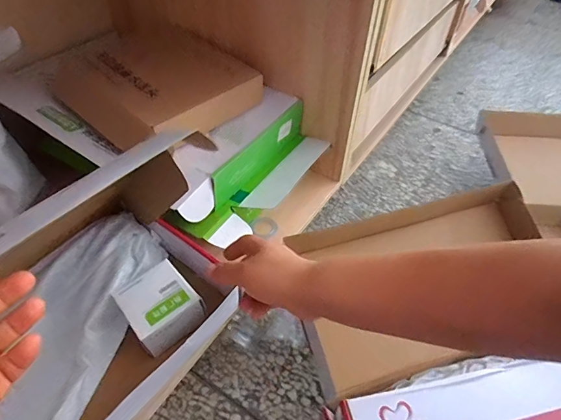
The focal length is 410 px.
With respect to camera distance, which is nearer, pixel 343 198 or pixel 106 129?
pixel 106 129

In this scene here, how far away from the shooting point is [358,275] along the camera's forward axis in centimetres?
30.6

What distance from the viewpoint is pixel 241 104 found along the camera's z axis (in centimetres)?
62.2

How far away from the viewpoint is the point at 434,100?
128.1cm

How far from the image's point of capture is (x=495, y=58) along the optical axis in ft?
4.917

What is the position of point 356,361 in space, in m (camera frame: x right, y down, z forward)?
(0.103, 0.206, 0.554)

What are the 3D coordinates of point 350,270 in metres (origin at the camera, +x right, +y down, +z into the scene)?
(0.053, 0.046, 0.312)

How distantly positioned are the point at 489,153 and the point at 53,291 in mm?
897

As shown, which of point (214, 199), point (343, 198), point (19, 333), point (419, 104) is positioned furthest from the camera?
point (419, 104)

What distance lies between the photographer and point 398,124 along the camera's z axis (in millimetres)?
1154

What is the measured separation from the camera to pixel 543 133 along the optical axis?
39.10 inches

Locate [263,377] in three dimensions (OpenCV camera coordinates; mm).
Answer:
(-27, 266, 647)

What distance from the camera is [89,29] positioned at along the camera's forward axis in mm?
784

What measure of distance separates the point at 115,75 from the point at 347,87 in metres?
0.358

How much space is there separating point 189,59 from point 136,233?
0.301 meters

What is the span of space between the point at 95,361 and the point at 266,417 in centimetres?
28.3

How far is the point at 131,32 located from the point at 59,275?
0.515 m

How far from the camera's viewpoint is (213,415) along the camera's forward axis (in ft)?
1.987

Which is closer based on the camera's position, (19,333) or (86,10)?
(19,333)

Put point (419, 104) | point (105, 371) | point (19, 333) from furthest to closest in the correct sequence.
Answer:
point (419, 104)
point (105, 371)
point (19, 333)

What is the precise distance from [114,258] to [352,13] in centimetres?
44.8

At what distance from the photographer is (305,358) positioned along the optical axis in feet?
2.200

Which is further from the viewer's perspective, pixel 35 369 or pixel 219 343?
pixel 219 343
